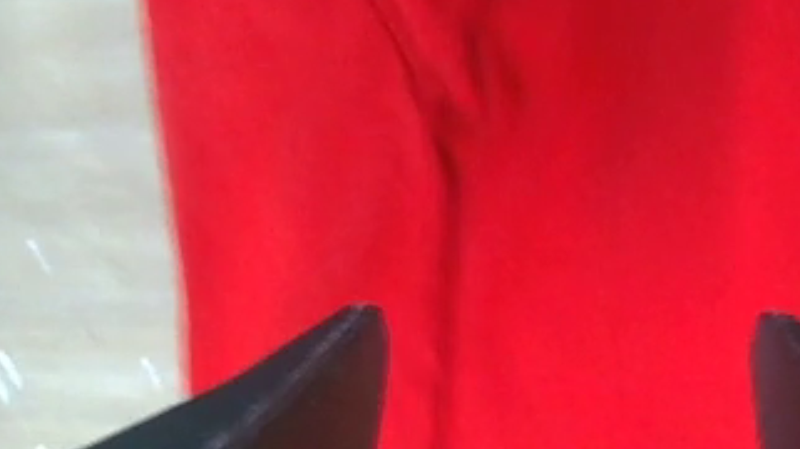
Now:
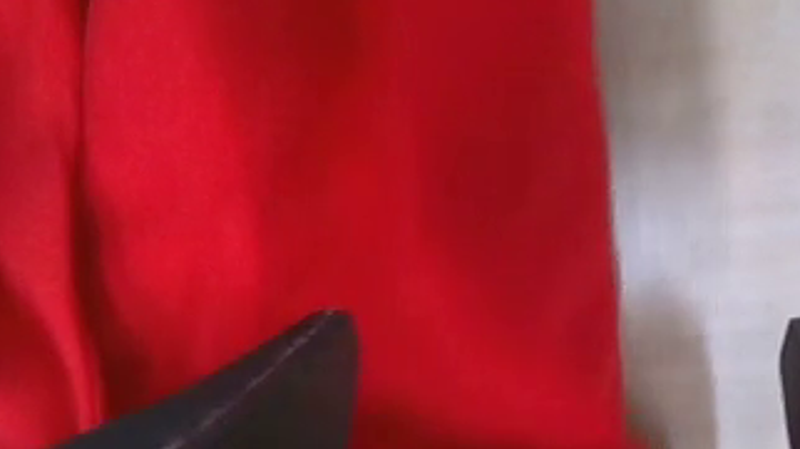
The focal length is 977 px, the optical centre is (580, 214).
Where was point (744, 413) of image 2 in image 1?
out of view
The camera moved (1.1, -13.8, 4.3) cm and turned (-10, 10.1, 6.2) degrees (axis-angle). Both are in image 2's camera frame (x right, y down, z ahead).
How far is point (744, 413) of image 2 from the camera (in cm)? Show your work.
In image 1: out of view, so can't triangulate
Depth by eye ≈ 20.6 cm
